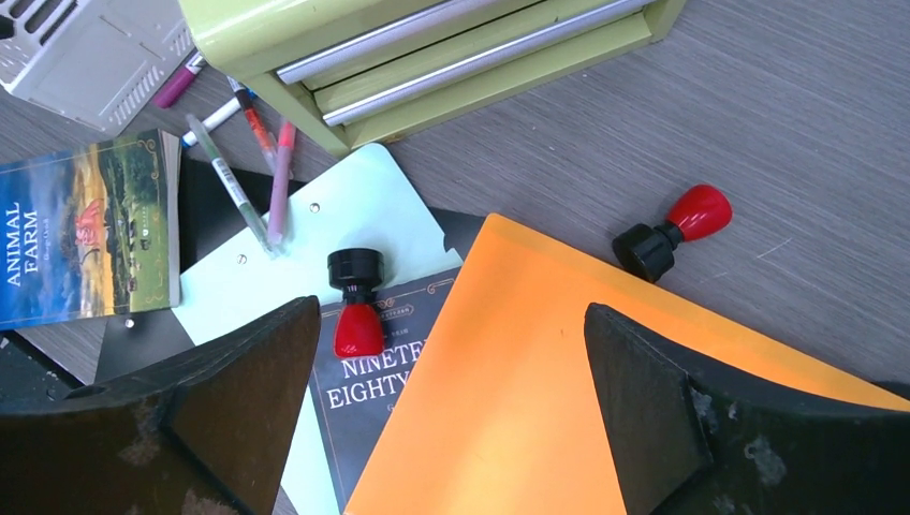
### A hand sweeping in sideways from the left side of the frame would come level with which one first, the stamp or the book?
the stamp

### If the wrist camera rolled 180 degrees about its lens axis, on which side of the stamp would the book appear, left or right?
left

